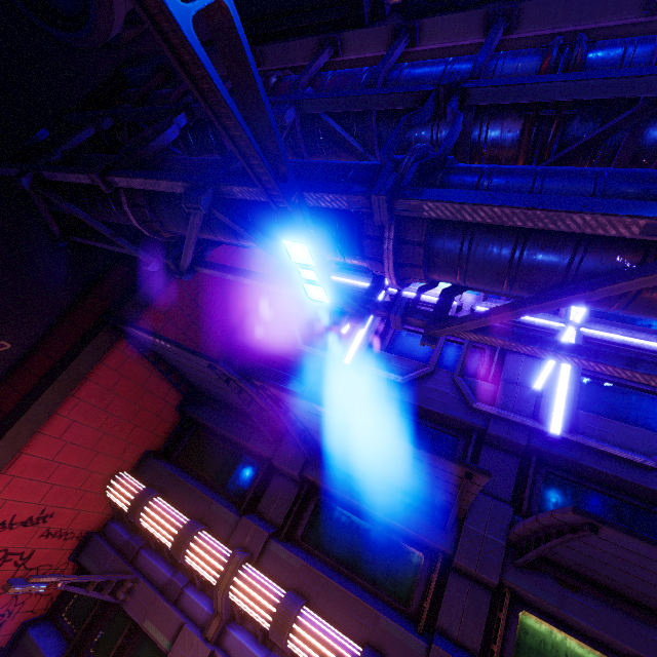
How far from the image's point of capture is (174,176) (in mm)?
4656

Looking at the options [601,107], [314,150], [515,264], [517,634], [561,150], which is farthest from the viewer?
[517,634]

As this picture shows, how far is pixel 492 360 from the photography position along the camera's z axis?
999 cm

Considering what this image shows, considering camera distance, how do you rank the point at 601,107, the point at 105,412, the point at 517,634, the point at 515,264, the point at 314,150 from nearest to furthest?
the point at 515,264
the point at 601,107
the point at 314,150
the point at 517,634
the point at 105,412

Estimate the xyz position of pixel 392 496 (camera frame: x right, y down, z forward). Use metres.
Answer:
(1.60, 4.18, 8.19)

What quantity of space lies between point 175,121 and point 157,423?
344 inches

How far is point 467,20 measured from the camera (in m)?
5.23

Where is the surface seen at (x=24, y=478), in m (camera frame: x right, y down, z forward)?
(-7.18, 3.55, 7.75)

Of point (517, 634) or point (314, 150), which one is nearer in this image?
point (314, 150)

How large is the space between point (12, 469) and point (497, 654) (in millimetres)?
10989

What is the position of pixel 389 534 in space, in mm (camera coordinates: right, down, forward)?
(1527, 5145, 8211)

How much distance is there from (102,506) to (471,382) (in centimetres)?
1137

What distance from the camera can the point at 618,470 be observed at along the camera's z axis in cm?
738

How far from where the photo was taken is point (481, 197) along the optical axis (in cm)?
285

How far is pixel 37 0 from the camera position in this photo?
22.8ft

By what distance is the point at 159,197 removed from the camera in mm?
5621

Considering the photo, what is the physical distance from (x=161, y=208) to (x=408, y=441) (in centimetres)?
558

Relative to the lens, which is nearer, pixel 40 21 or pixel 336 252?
pixel 336 252

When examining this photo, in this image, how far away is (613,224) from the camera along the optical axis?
96.7 inches

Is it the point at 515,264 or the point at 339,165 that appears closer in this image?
the point at 515,264

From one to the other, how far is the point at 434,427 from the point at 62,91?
43.8 feet

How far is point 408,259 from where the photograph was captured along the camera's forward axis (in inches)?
151

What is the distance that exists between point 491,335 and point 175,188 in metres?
4.78
